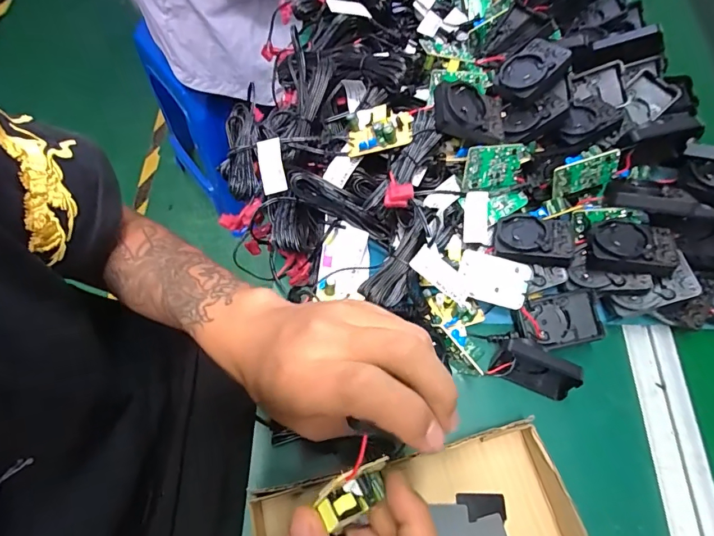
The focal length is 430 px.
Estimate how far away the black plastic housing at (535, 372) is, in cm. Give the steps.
Edge pixels: (497, 351), (581, 385)
Real size ≈ 6.9 cm
Apparent size = √((581 − 497)² + (385 − 351)²) = 91 px
Distance from the camera = focal length × real size / apparent size = 430 × 6.9 / 91 = 32.6 cm
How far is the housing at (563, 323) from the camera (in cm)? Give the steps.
Edge pixels: (514, 329), (596, 311)
Real size ≈ 6.5 cm
Apparent size = √((596 − 514)² + (329 − 311)²) = 84 px
Distance from the camera = focal length × real size / apparent size = 430 × 6.5 / 84 = 33.3 cm
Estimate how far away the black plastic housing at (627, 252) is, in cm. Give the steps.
Edge pixels: (587, 244), (677, 251)
Real size ≈ 6.9 cm
Apparent size = √((677 − 587)² + (251 − 244)²) = 90 px
Distance from the camera = focal length × real size / apparent size = 430 × 6.9 / 90 = 33.0 cm
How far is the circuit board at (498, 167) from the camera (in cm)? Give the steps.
Edge pixels: (467, 154), (527, 153)
Real size ≈ 5.0 cm
Apparent size = √((527 − 467)² + (154 − 153)²) = 60 px
Distance from the camera = focal length × real size / apparent size = 430 × 5.0 / 60 = 35.8 cm
